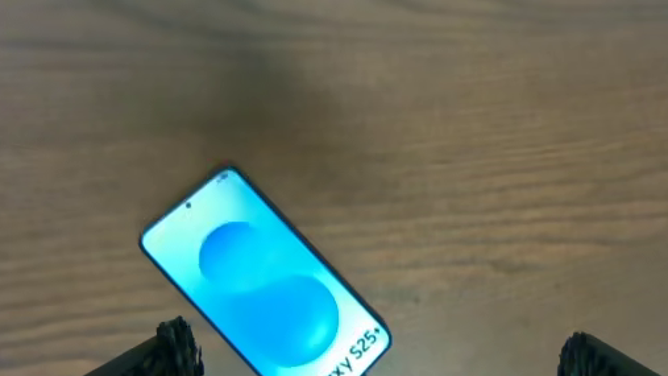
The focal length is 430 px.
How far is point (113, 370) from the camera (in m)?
0.07
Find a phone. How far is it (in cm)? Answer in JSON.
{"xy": [224, 246], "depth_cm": 26.9}
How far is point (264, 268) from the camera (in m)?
0.27
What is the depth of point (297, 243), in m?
0.28
